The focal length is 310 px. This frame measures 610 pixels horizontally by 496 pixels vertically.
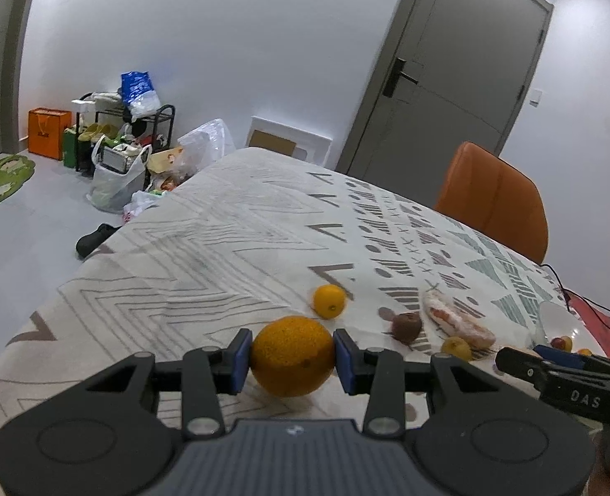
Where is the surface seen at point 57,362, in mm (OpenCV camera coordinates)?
(-134, 61, 118)

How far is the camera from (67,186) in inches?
55.70

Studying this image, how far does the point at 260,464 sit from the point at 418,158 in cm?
180.5

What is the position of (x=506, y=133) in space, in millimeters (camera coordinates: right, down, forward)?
(1214, -697, 1472)

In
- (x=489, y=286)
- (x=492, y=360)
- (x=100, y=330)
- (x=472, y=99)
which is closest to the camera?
(x=100, y=330)

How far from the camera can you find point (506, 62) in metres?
1.255

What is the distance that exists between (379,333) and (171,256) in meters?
0.172

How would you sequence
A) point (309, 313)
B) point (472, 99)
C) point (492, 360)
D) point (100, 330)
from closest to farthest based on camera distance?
1. point (100, 330)
2. point (309, 313)
3. point (492, 360)
4. point (472, 99)

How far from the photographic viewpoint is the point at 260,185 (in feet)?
1.237

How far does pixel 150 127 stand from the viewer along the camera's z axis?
1.531 metres

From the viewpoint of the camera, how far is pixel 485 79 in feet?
4.386

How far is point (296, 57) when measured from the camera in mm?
1406

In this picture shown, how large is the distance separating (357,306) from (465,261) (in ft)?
0.801

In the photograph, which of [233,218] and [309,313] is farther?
[233,218]

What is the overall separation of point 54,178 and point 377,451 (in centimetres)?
217.1

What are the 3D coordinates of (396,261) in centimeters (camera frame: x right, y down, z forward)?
(9.9, 1.4, 32.3)

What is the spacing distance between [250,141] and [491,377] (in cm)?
170.4

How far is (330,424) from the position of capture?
2.30 inches

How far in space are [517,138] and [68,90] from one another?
9.440ft

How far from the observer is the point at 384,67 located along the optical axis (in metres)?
1.392

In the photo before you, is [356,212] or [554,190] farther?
[554,190]

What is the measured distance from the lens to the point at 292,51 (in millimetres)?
1391

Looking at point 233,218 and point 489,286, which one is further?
point 489,286
